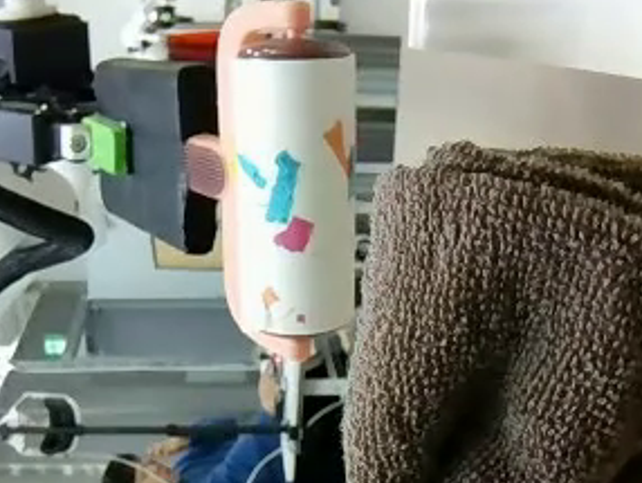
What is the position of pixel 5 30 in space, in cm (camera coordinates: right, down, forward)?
(-17.7, -12.4, 43.5)

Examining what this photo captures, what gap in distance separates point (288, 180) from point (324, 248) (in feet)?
0.090

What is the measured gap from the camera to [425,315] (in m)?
0.116

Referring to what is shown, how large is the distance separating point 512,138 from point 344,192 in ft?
0.705

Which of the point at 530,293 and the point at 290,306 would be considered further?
the point at 290,306

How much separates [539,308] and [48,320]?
18.557 feet

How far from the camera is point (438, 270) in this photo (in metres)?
0.115

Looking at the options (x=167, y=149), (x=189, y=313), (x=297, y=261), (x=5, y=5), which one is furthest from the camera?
(x=189, y=313)

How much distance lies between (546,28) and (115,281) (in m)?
5.448

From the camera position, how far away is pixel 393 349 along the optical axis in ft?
0.387

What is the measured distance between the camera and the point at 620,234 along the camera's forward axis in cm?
10.6

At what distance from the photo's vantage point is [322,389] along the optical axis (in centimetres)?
224.4

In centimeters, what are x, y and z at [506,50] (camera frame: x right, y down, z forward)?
(7.1, -7.3, 30.2)

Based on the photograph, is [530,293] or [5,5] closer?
[530,293]

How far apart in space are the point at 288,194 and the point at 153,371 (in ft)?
16.158

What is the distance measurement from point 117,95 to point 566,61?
7.72 inches

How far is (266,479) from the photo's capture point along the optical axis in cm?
242.1

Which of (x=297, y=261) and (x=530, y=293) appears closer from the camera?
(x=530, y=293)

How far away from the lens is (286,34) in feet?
0.914

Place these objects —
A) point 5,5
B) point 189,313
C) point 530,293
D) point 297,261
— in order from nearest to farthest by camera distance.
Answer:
point 530,293, point 297,261, point 5,5, point 189,313

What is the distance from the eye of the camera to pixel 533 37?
29.6 centimetres

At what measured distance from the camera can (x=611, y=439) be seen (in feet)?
0.355

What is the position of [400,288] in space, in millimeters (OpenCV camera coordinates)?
(12, 7, 119)
